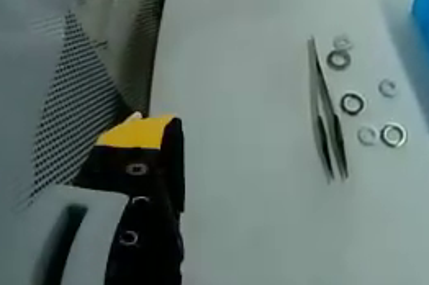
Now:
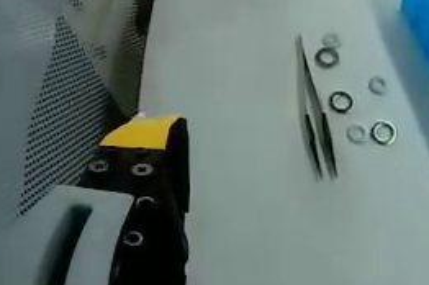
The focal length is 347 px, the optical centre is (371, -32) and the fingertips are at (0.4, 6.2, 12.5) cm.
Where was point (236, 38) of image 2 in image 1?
[248, 38]
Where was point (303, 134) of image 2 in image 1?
[315, 136]
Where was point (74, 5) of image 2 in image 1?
[80, 0]
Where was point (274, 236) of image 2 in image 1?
[284, 236]
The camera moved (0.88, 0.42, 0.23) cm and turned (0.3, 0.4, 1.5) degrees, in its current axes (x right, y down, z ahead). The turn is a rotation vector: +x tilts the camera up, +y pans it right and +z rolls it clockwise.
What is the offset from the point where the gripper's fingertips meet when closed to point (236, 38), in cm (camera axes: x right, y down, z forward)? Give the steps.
Same point in image 1: (248, 38)
Lens distortion: too large to triangulate
Depth ≈ 26.7 cm
Right of the camera ≈ -11.1 cm
Down from the camera ≈ 5.8 cm
Offset = (right, down, depth) − fingertips = (-11.1, 5.8, 26.7) − (0.4, 6.2, 12.5) = (-11.5, -0.4, 14.2) cm
Between the fingers? no
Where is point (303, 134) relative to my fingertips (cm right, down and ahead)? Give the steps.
Same point in image 1: (315, 136)
Lens distortion: too large to triangulate
Depth ≈ 21.6 cm
Right of the camera ≈ -4.7 cm
Down from the camera ≈ 11.5 cm
Offset = (right, down, depth) − fingertips = (-4.7, 11.5, 21.6) − (0.4, 6.2, 12.5) = (-5.1, 5.3, 9.1) cm
Between the fingers? no
